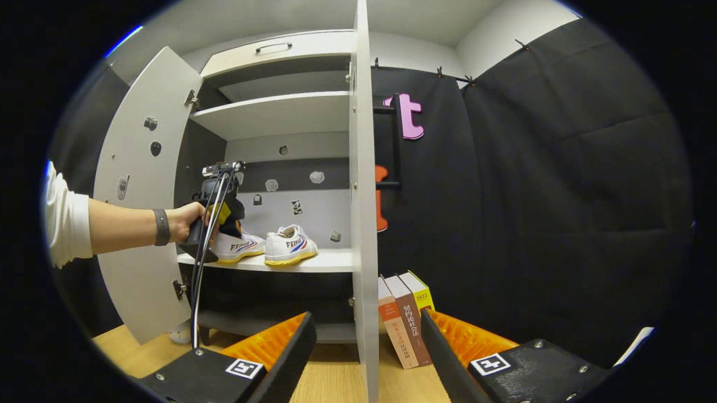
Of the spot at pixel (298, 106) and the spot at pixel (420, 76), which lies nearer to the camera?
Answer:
the spot at pixel (298, 106)
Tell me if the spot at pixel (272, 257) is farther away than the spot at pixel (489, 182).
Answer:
no
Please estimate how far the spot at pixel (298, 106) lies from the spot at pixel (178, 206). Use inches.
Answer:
approximately 18.1 in
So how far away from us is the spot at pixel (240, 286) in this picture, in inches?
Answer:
approximately 23.8 in
